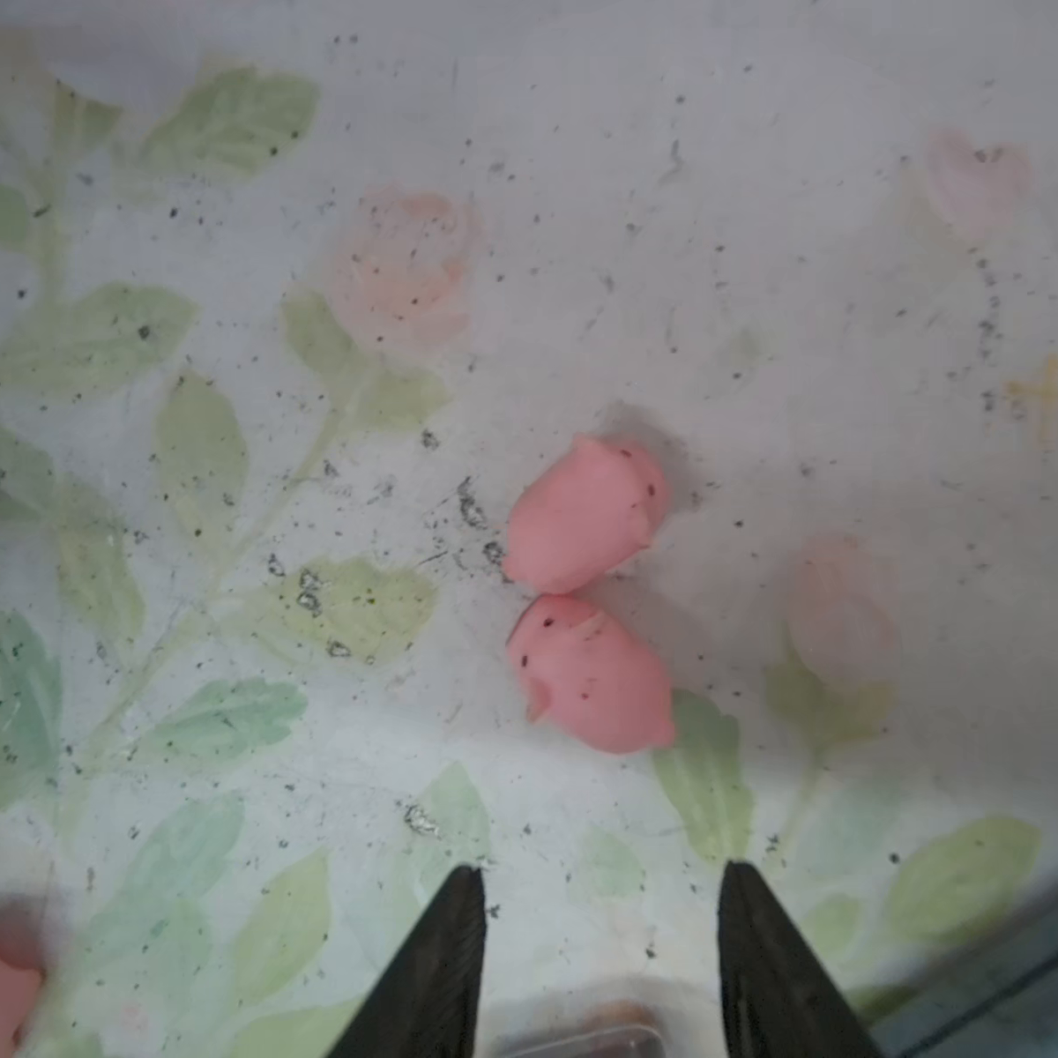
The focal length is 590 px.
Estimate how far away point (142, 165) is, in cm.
17.2
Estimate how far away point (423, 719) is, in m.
0.174
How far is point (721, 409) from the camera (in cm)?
17.9
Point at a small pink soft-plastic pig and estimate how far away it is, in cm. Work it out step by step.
Pixel: (597, 685)
Endpoints: (509, 640), (670, 708)
Span in the image = √((670 - 509)² + (708 - 640)²) = 175 px
Physical span ≈ 4.6 cm
Distance from the camera = focal length × physical span / span in the image = 590 × 4.6 / 175 = 15.5 cm
